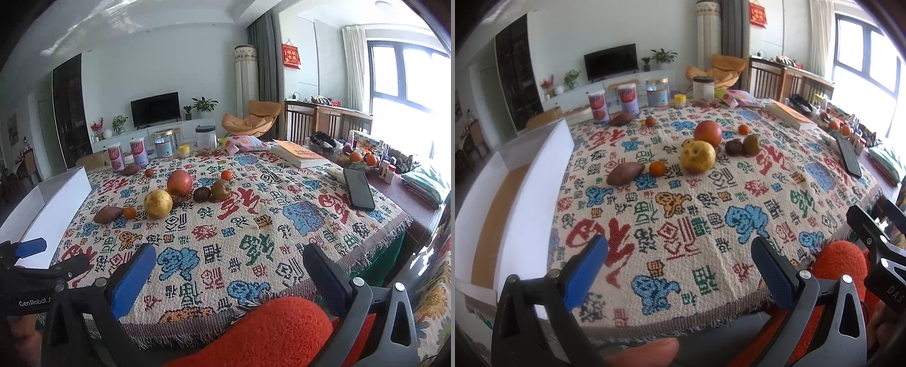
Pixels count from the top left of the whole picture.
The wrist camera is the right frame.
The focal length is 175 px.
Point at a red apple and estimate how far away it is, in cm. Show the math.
Pixel: (708, 132)
Edge pixels: (695, 127), (722, 137)
Span in pixels = √((722 − 695)² + (137 − 127)²) = 29 px
Physical span ≈ 6.3 cm
Distance from the camera = focal length × physical span / span in pixels = 175 × 6.3 / 29 = 38.0 cm
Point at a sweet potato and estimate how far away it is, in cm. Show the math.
Pixel: (625, 173)
Edge pixels: (610, 185), (636, 162)
Span in pixels = √((636 − 610)² + (185 − 162)²) = 35 px
Physical span ≈ 6.6 cm
Distance from the camera = focal length × physical span / span in pixels = 175 × 6.6 / 35 = 33.0 cm
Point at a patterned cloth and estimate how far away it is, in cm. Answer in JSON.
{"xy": [694, 226], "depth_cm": 25.7}
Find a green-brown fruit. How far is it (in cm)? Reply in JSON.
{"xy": [752, 144], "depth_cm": 36.1}
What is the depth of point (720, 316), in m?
0.170
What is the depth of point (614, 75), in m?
2.252
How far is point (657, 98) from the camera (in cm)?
56.7
